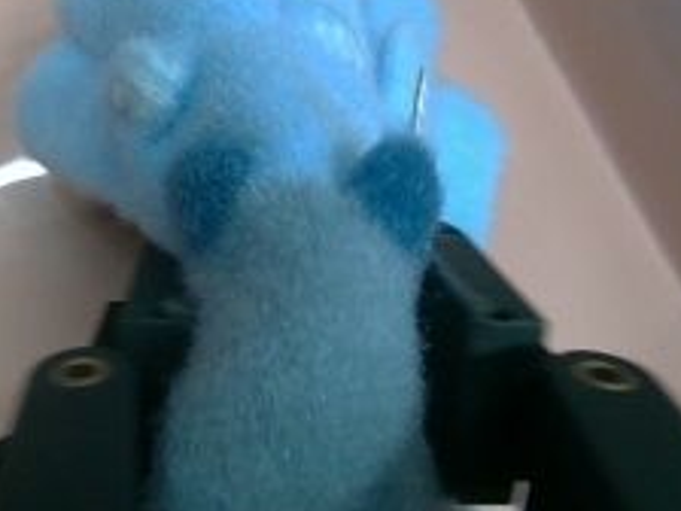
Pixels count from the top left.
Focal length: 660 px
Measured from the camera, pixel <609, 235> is 15.7cm away.
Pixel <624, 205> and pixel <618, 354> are 3.3cm apart.
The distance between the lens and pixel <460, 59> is 15.5cm.
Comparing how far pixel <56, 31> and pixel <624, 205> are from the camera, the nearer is pixel <56, 31>.
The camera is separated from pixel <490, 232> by 14.3cm.
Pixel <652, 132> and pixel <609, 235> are 2.4cm apart.
